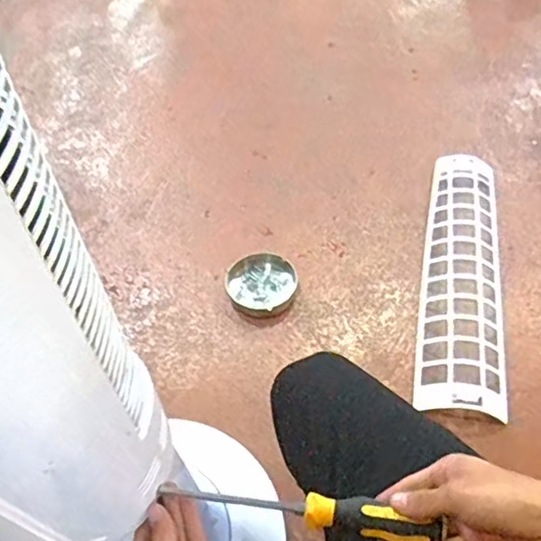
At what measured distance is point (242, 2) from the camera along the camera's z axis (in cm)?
162.8

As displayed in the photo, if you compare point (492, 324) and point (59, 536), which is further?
point (492, 324)

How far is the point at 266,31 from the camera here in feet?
5.041

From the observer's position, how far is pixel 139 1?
1636 mm

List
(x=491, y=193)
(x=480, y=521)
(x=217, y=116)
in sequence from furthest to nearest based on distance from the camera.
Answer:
(x=217, y=116), (x=491, y=193), (x=480, y=521)

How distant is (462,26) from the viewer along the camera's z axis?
1493mm

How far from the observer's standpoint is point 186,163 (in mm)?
1239

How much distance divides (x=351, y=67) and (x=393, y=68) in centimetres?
9.9

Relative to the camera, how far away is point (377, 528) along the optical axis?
17.95 inches

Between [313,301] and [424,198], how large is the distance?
0.315m

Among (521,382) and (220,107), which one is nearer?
(521,382)

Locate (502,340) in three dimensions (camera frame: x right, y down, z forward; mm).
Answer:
(356, 108, 923)

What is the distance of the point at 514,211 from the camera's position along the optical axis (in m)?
1.111

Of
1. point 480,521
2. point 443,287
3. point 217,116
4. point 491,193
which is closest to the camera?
point 480,521

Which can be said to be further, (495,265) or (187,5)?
(187,5)

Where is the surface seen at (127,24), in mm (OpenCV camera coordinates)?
(-373, -640, 1566)

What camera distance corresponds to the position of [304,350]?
953 mm

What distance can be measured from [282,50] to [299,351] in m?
0.859

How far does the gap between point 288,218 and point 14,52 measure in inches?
35.00

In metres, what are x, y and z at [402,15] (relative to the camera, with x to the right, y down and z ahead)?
(0.339, -0.653, 1.555)

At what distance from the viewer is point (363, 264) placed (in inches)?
41.85

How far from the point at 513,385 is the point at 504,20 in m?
1.024
